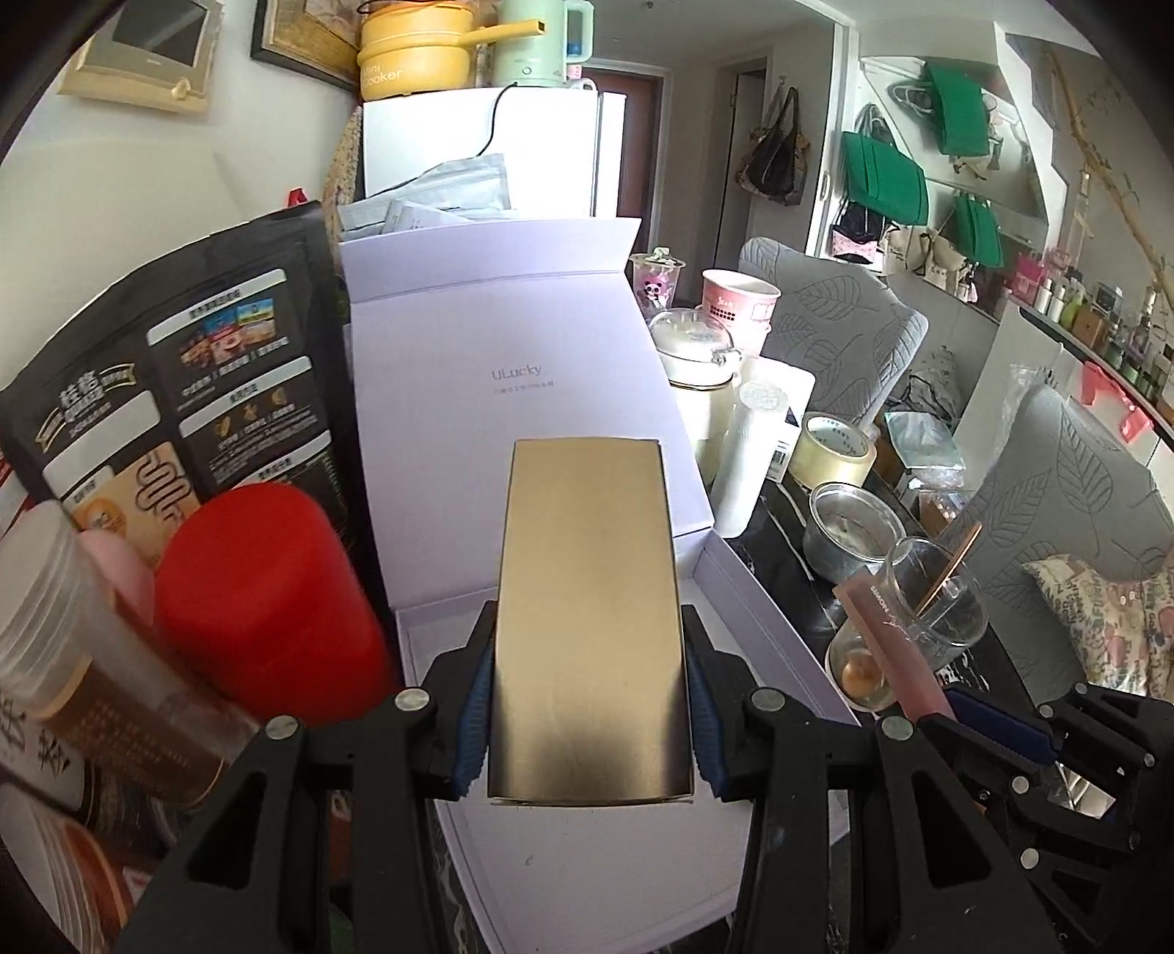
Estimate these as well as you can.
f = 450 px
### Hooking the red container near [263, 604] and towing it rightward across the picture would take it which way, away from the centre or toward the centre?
toward the centre

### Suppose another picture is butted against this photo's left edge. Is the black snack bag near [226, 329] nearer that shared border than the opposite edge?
yes

